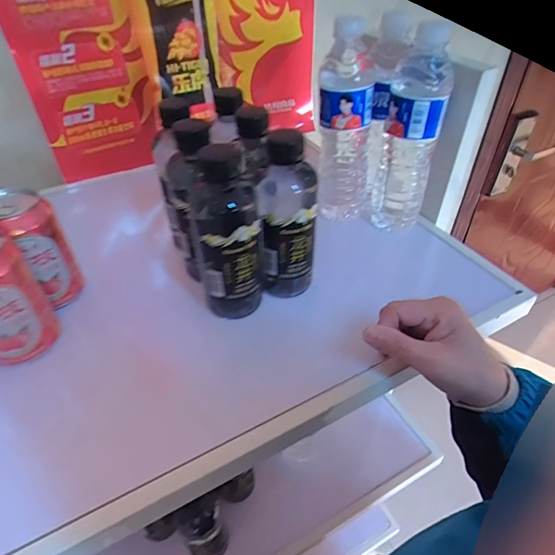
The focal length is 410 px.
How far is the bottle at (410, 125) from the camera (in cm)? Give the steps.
Endpoints: (439, 20), (383, 229)
Real size ≈ 23.4 cm
Size in the image = √((439 - 383)² + (229 - 20)²) = 216 px
Distance from the camera = focal length × real size / size in the image = 410 × 23.4 / 216 = 44.4 cm
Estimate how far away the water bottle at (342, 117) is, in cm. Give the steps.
Endpoints: (347, 15), (344, 219)
Real size ≈ 23.2 cm
Size in the image = √((347 - 344)² + (219 - 15)²) = 204 px
Distance from the camera = focal length × real size / size in the image = 410 × 23.2 / 204 = 46.6 cm
